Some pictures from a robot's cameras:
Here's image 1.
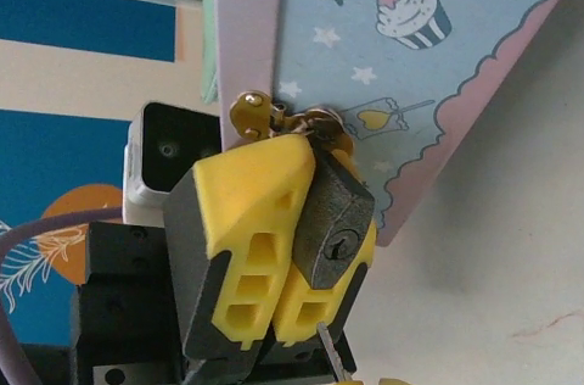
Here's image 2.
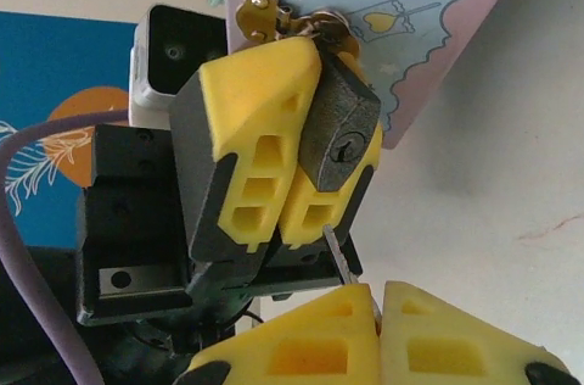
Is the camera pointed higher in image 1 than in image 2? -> Yes.
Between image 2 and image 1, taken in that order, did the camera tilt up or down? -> Up.
